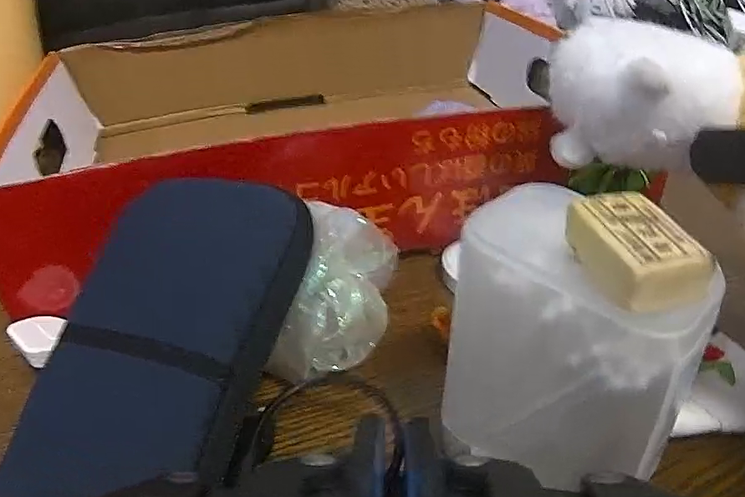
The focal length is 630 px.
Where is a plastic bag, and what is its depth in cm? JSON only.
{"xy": [336, 323], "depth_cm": 20.4}
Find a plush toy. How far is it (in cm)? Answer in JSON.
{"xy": [638, 89], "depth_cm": 17.9}
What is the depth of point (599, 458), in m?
0.143
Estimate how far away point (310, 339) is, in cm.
20.0
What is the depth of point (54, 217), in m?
0.210
